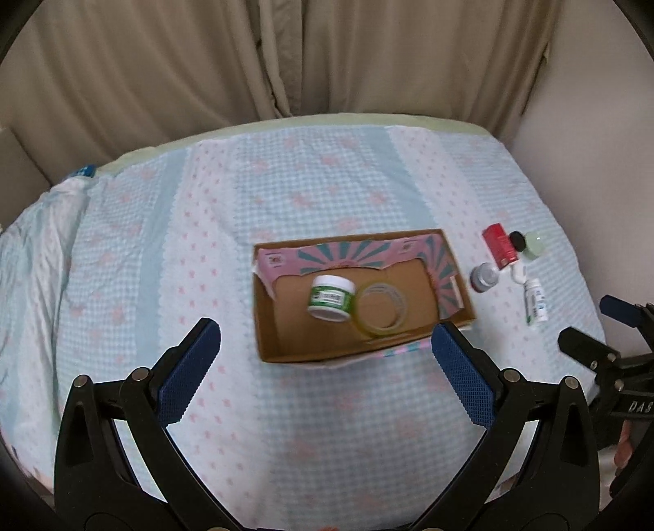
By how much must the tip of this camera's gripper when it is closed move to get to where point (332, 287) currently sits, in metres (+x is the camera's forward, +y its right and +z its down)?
(0.245, 0.007, 0.021)

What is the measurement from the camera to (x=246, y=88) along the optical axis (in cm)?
61.5

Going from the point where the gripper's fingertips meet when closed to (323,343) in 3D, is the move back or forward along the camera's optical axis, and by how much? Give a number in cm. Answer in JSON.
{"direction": "forward", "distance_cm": 26.1}

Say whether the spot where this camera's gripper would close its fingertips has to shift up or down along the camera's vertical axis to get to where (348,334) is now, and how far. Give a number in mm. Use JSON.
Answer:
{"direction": "down", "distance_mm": 104}

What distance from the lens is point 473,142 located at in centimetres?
69.9

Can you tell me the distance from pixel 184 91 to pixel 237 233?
19.34 inches

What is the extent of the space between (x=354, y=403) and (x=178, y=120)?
0.89m

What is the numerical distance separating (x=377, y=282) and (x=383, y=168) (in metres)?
0.32

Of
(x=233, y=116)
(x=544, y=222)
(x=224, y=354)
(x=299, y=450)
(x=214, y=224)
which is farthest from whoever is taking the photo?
(x=233, y=116)

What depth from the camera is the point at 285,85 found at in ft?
2.31

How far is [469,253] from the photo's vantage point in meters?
0.49

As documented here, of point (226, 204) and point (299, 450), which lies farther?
point (226, 204)

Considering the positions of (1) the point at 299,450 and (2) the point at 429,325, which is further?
(2) the point at 429,325

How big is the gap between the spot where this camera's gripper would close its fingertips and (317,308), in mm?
241

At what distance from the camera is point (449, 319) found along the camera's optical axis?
0.38m

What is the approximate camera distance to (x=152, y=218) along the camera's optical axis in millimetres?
493

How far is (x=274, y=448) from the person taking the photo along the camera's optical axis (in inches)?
11.68

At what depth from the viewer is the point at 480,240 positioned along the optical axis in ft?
1.69

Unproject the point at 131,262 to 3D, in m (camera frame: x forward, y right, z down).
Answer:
(0.434, -0.437, 0.026)

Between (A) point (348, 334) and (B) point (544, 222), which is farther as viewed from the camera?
(B) point (544, 222)

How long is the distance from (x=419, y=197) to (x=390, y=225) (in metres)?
0.12

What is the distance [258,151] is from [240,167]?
2.72 inches

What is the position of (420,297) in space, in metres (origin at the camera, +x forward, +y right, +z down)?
(0.441, 0.171, 0.088)

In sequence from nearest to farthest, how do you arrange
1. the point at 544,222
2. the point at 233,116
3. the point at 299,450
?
1. the point at 299,450
2. the point at 544,222
3. the point at 233,116

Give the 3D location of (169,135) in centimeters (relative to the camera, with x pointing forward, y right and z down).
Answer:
(66.3, -53.9, -39.1)

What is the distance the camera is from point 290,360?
28.8 centimetres

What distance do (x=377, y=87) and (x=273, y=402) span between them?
848mm
